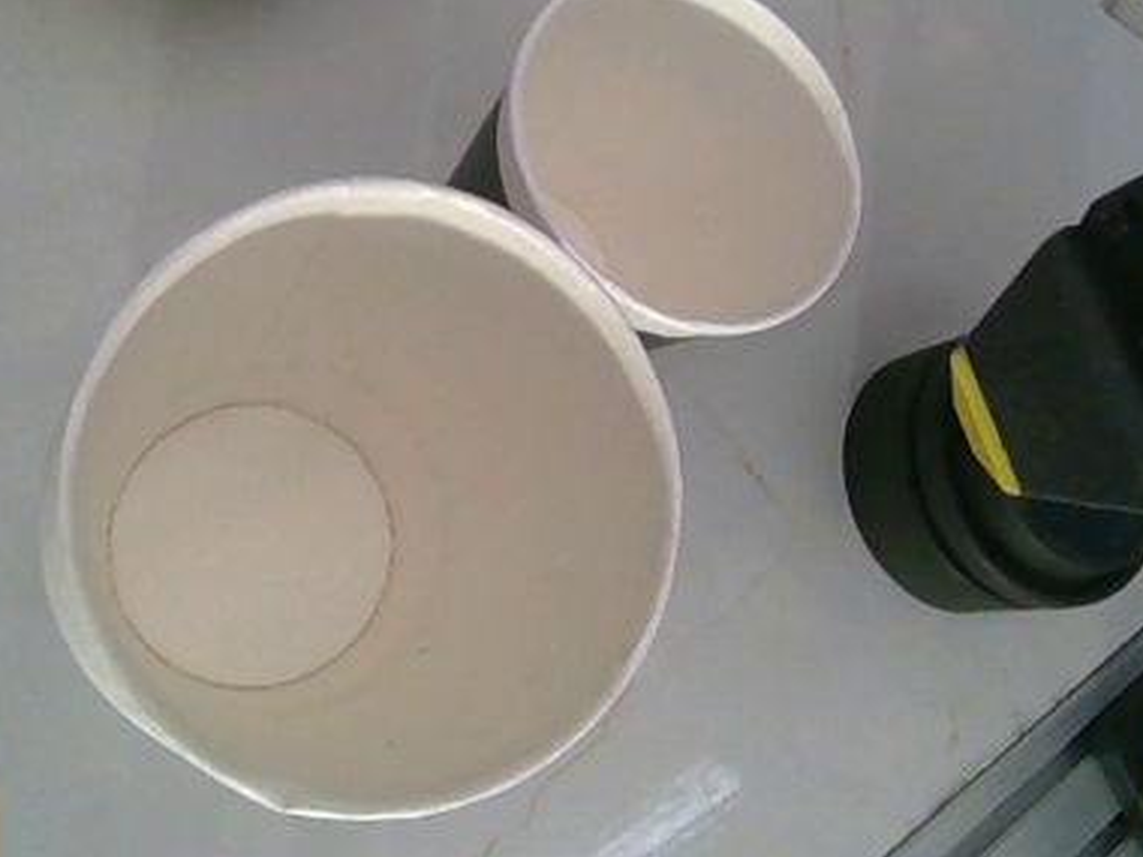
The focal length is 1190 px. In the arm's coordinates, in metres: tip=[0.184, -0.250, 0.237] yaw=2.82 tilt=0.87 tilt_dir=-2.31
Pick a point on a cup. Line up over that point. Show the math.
Cup: at (359, 542)
Going straight down, the gripper lands at: (329, 754)
Error right in the image ≈ 0.043 m
Error up in the image ≈ 0.051 m
Image right, in the arm's axes = (cos(yaw), sin(yaw)) = (cos(2.82), sin(2.82)) = (-0.949, 0.316)
Image up, in the arm's axes = (-sin(yaw), cos(yaw)) = (-0.316, -0.949)
Move = error right · image right + error up · image up = 0.043 · (-0.949, 0.316) + 0.051 · (-0.316, -0.949) = (-0.057, -0.035) m
New position = tip + move = (0.184, -0.250) + (-0.057, -0.035) = (0.127, -0.285) m
Length of the move = √((-0.057)² + (-0.035)²) = 0.067 m
Already lined up (within 0.02 m)? 0.067 ≥ 0.02, so no
